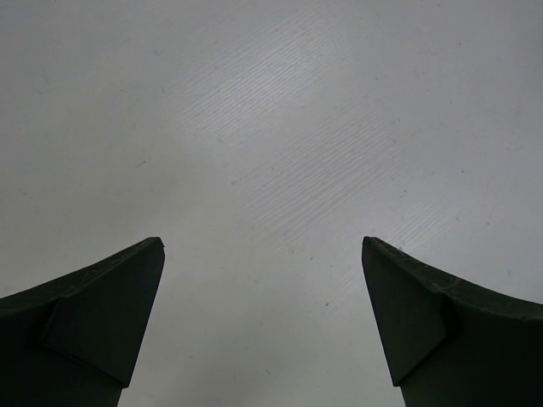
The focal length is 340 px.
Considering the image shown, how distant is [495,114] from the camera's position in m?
0.351

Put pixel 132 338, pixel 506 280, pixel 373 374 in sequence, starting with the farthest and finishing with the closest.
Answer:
pixel 506 280
pixel 373 374
pixel 132 338

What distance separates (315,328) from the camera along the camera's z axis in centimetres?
32.2

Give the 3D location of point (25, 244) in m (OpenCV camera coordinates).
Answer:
(-0.206, 0.035, 0.277)

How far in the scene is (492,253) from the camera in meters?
0.354

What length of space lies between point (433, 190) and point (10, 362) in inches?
13.90

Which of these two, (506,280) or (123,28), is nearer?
(123,28)

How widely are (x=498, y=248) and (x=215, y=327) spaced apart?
307mm

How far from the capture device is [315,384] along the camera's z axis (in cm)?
32.4

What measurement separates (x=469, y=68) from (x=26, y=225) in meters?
0.444

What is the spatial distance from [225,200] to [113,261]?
0.638ft

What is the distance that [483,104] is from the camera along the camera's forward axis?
13.70 inches

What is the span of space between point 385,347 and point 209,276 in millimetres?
208

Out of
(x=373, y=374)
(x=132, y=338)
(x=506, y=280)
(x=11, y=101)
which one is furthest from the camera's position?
(x=506, y=280)

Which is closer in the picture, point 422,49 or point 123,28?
point 123,28

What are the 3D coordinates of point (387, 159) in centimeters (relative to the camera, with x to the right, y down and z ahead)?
(11.5, -4.3, 33.0)

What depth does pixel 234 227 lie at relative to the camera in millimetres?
306

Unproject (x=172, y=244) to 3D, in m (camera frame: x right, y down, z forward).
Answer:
(-0.088, 0.037, 0.297)

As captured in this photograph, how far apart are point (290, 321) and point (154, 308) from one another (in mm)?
126

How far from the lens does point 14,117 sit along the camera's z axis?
10.78 inches

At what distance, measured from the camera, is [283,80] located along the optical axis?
0.311 meters

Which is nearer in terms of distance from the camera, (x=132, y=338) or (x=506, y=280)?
(x=132, y=338)

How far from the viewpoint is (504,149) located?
35.4 centimetres
